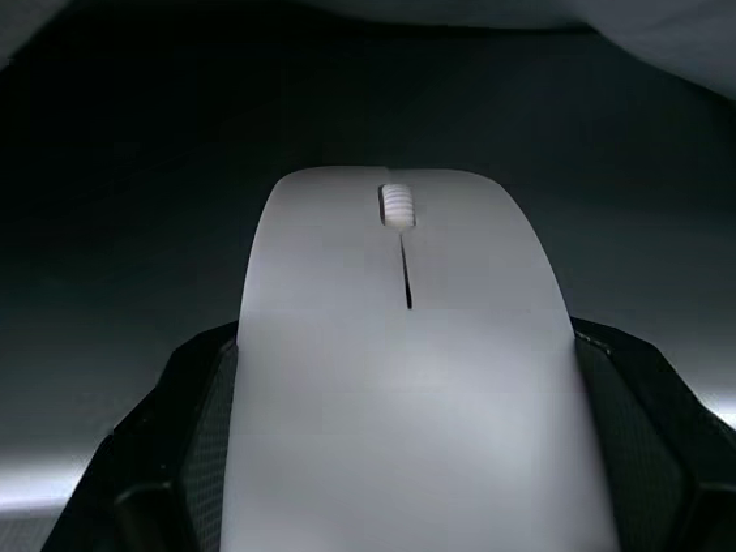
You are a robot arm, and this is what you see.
estimated depth of the spot at pixel (362, 405)	0.076 m
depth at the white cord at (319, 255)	can't see any white cord
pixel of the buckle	no buckle in view
the spot at pixel (372, 178) range from camera	0.102 m
